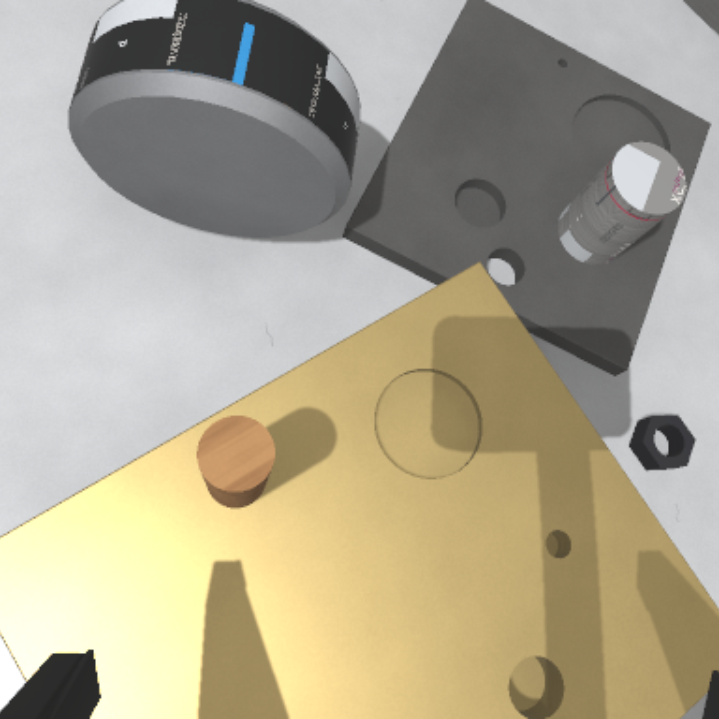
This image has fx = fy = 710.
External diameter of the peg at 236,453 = 0.6 inches
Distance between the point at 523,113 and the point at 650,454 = 5.7 inches
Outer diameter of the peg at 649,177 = 1.1 inches
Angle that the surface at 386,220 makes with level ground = 0 deg
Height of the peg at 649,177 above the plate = 1.7 inches
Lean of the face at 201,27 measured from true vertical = 83 deg
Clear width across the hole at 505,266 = 0.6 inches
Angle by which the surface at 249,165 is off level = 90 deg
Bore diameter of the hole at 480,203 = 0.8 inches
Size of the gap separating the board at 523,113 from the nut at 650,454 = 0.7 inches
